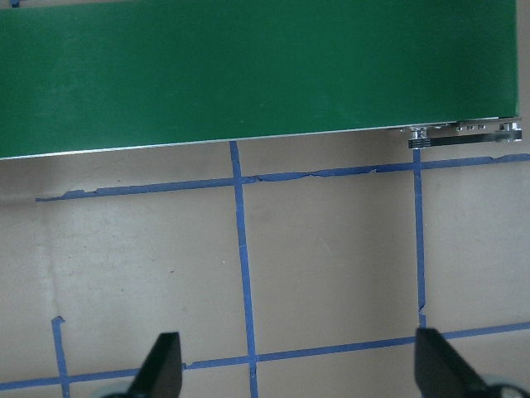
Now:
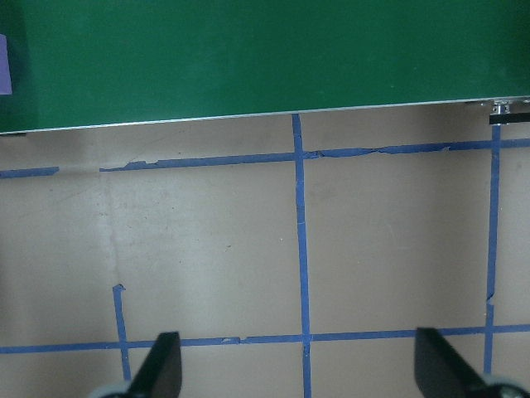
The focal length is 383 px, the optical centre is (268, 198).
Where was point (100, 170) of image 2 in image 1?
[36, 200]
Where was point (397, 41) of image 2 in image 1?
[320, 74]
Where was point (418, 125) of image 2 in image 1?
[347, 150]
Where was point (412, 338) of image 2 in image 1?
[353, 352]
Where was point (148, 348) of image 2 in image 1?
[91, 380]
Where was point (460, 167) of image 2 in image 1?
[387, 188]
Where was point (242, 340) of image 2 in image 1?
[188, 366]
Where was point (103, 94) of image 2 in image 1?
[37, 126]
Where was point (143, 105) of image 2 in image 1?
[78, 136]
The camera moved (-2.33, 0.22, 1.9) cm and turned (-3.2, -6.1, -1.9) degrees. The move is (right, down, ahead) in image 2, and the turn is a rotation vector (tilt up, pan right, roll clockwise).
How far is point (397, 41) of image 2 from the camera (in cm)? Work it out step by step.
In image 1: (320, 74)
Lens distortion: small
Without the rotation = (320, 74) rotated by (3.2, 6.1, 1.9) degrees = (368, 50)
Parallax in x = 368 - 397 = -29 px
Pixels from centre = 368 - 268 = 100 px
Depth = (focal length · move right - pixels from centre · move ahead) / parallax = (383 · (-2.33) - 100 · 1.9) / (-29) = (-892.39 - 190) / (-29) = -1082.39 / (-29) = 37.3 cm
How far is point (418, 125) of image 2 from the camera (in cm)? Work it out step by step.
In image 1: (347, 150)
Lens distortion: small
Without the rotation = (347, 150) rotated by (3.2, 6.1, 1.9) degrees = (394, 130)
Parallax in x = 394 - 418 = -24 px
Pixels from centre = 394 - 268 = 126 px
Depth = (focal length · move right - pixels from centre · move ahead) / parallax = (383 · (-2.33) - 126 · 1.9) / (-24) = (-892.39 - 239.4) / (-24) = -1131.79 / (-24) = 47.2 cm
